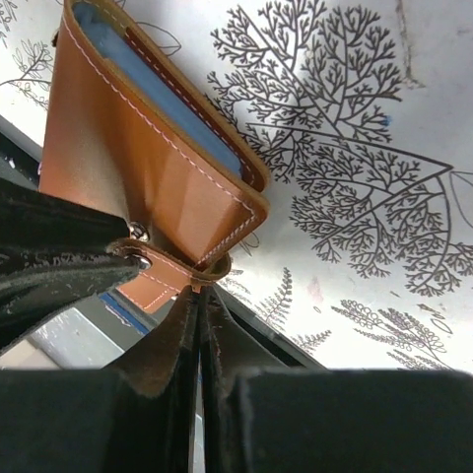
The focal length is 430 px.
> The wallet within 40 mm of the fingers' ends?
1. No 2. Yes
1. No
